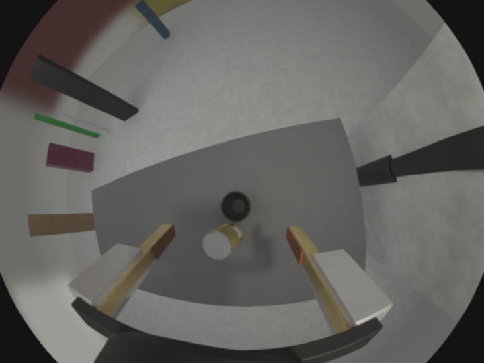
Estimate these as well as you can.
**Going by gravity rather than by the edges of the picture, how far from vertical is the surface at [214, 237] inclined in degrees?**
around 90°

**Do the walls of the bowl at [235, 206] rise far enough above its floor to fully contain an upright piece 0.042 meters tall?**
no

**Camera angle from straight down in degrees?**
around 14°

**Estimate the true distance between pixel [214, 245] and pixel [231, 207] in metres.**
around 0.140 meters

